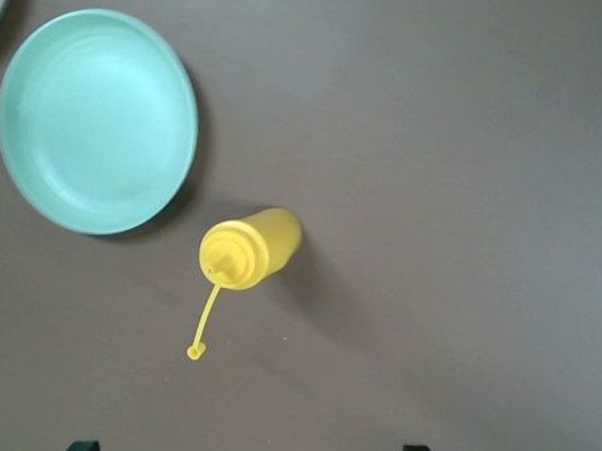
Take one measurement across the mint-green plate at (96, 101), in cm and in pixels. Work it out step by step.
Physical span ≈ 19.7 cm
Edge pixels: (97, 9), (97, 232)
Span in pixels = 232 - 9 = 223 px
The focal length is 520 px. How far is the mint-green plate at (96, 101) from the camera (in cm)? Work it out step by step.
Distance = focal length * physical span / span in pixels = 520 * 19.7 / 223 = 45.9 cm
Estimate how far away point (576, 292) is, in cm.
42.4
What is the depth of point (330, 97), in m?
0.441
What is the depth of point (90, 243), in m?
0.513
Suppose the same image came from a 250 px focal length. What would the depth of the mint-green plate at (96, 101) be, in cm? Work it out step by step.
Distance = focal length * physical span / span in pixels = 250 * 19.7 / 223 = 22.1 cm
